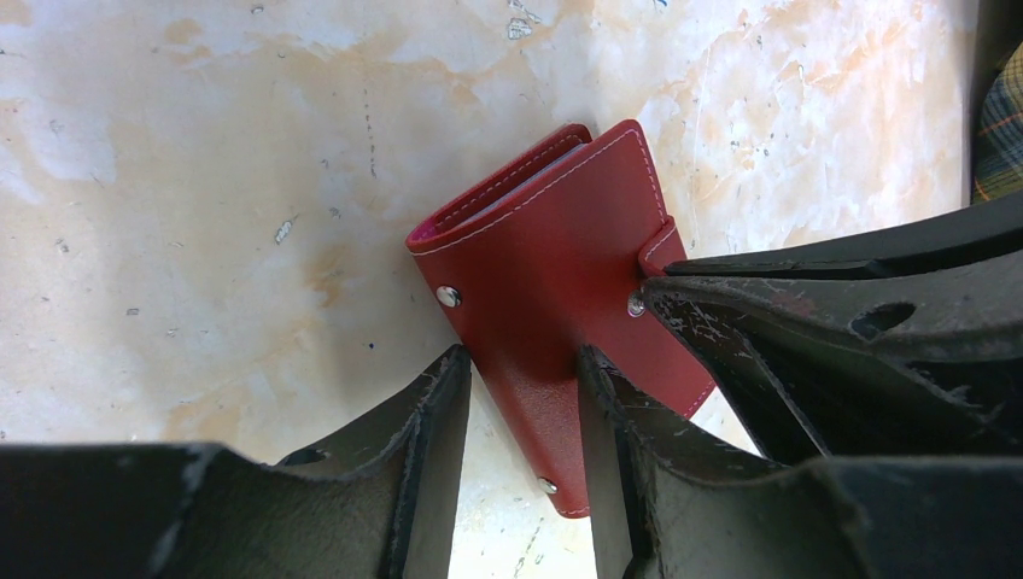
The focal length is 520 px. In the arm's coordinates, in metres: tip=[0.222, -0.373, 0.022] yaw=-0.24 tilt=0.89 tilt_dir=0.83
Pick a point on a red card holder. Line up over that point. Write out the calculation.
Red card holder: at (538, 250)
Going straight down, the gripper lands at: (519, 357)
Offset right in the image: about -0.001 m
Offset up in the image: about 0.031 m
Image right, in the arm's axes = (cos(yaw), sin(yaw)) = (cos(-0.24), sin(-0.24)) = (0.971, -0.238)
Image up, in the arm's axes = (-sin(yaw), cos(yaw)) = (0.238, 0.971)
Move = offset right * image right + offset up * image up = -0.001 * (0.971, -0.238) + 0.031 * (0.238, 0.971) = (0.006, 0.030) m
Target = tip + move = (0.222, -0.373) + (0.006, 0.030) = (0.228, -0.343) m
Length of the move = sqrt(0.006^2 + 0.030^2) = 0.031 m
Lined up to begin with (within 0.02 m)? 0.031 >= 0.02, so no
